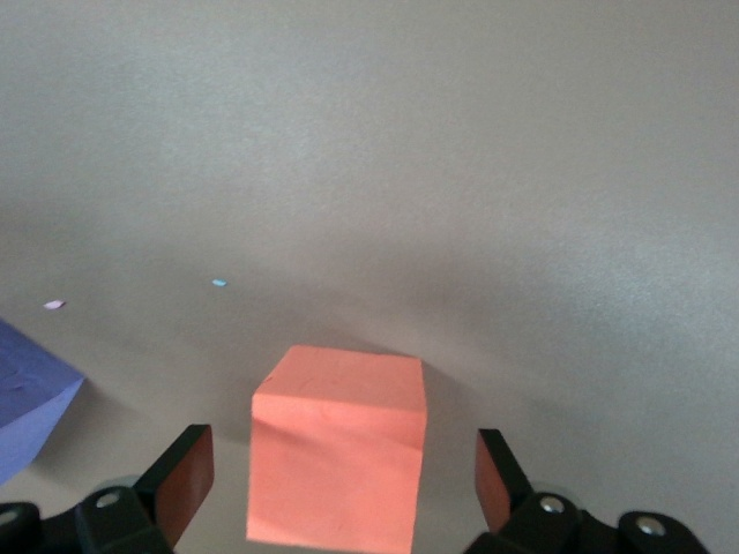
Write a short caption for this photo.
Robot gripper around an orange block
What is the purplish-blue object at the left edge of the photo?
A block, partly out of view
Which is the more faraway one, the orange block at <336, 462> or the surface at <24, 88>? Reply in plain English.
Of the orange block at <336, 462> and the surface at <24, 88>, the more remote from the camera is the surface at <24, 88>.
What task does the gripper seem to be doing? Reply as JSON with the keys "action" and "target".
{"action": "reaching to grasp", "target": "orange block"}
